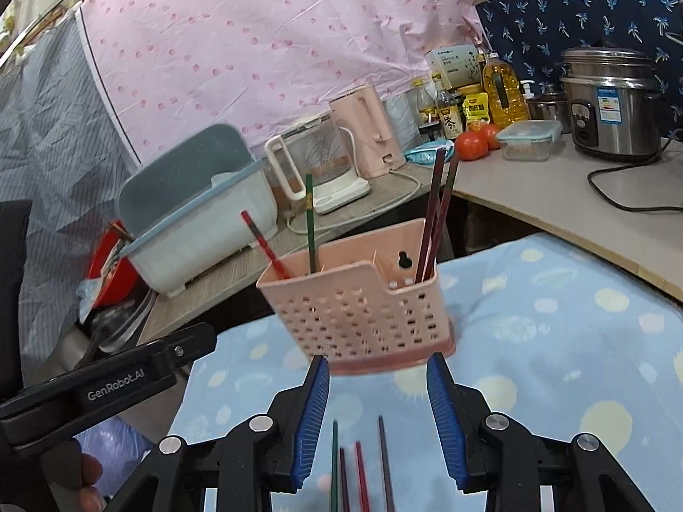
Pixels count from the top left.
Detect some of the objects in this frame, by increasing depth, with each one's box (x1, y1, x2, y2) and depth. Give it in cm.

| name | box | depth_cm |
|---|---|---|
| chopstick | [415, 147, 446, 283] | 27.1 |
| chopstick | [422, 151, 459, 281] | 29.6 |
| pink plastic basket | [257, 220, 455, 375] | 31.5 |
| clear plastic food container | [496, 120, 562, 161] | 58.0 |
| white dish storage box | [121, 161, 278, 298] | 60.5 |
| cooking oil bottle | [483, 52, 529, 128] | 71.9 |
| red tomato | [454, 131, 489, 161] | 72.7 |
| red tomato | [478, 123, 501, 151] | 74.5 |
| yellow seasoning packet | [462, 93, 490, 125] | 81.4 |

